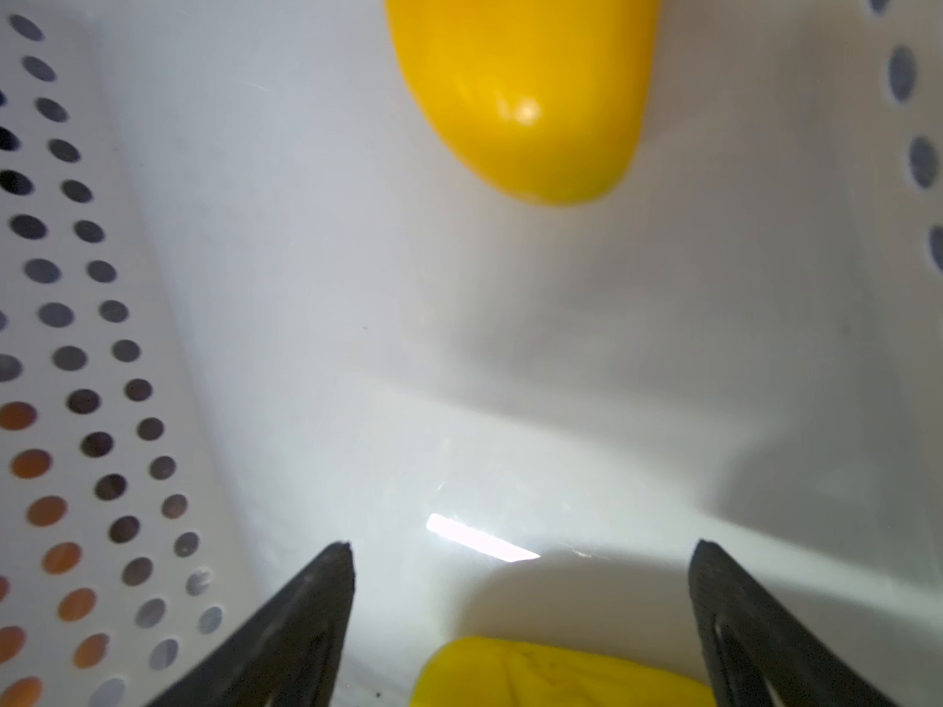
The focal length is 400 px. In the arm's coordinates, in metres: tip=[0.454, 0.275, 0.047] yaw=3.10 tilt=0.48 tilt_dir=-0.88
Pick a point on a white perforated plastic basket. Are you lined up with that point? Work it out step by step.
White perforated plastic basket: pixel (281, 347)
Going straight down, the gripper lands at: (547, 516)
Offset right in the picture ≈ -0.100 m
Offset up in the picture ≈ 0.043 m
Picture right, in the arm's axes = (cos(yaw), sin(yaw)) = (cos(3.10), sin(3.10)) = (-0.999, 0.042)
Picture up, in the arm's axes = (-sin(yaw), cos(yaw)) = (-0.042, -0.999)
Move = offset right * picture right + offset up * picture up = -0.100 * (-0.999, 0.042) + 0.043 * (-0.042, -0.999) = (0.098, -0.047) m
Target = tip + move = (0.454, 0.275) + (0.098, -0.047) = (0.552, 0.228) m
Distance to move = sqrt(0.098^2 + (-0.047)^2) = 0.109 m
Lined up (within 0.02 m)? 0.109 >= 0.02, so no
